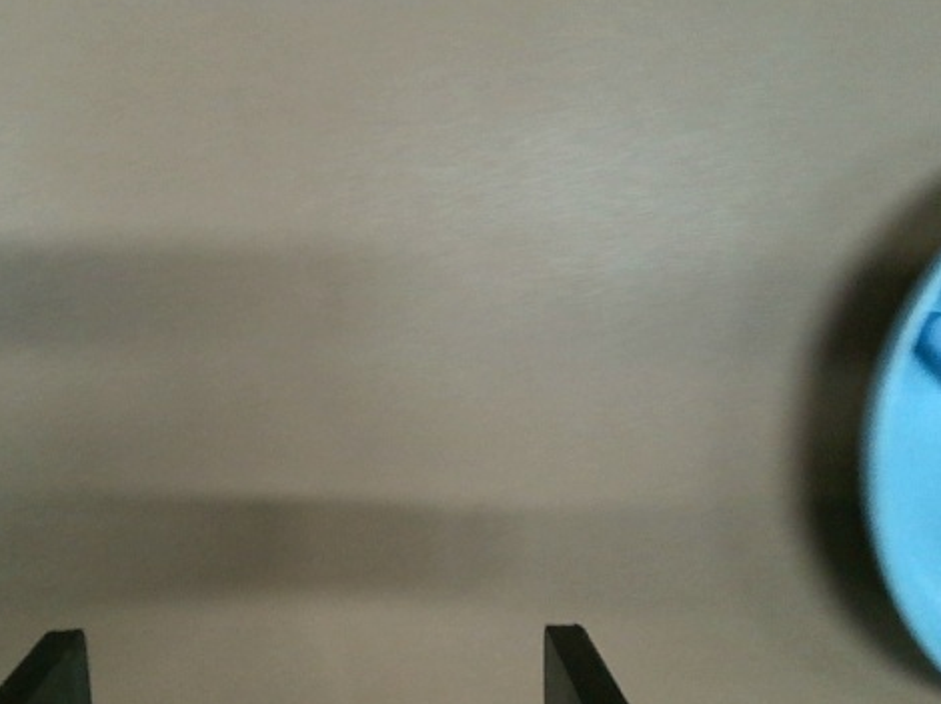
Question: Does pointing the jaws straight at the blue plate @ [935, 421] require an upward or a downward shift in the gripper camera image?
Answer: up

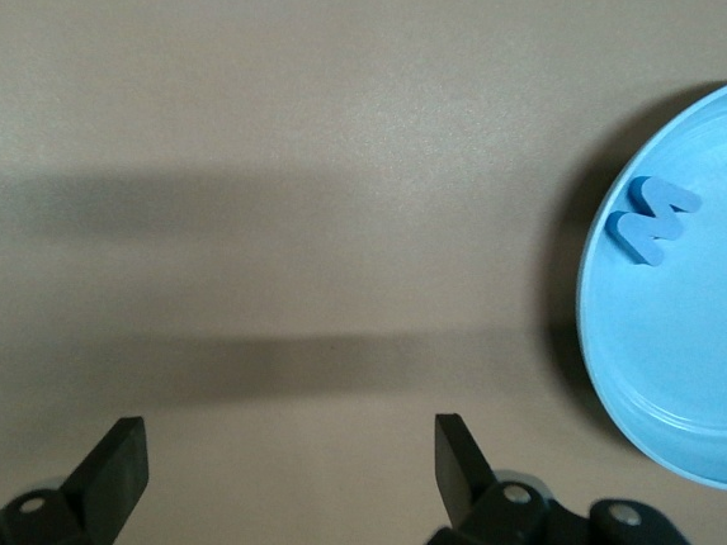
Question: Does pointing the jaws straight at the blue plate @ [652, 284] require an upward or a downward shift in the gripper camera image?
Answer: up

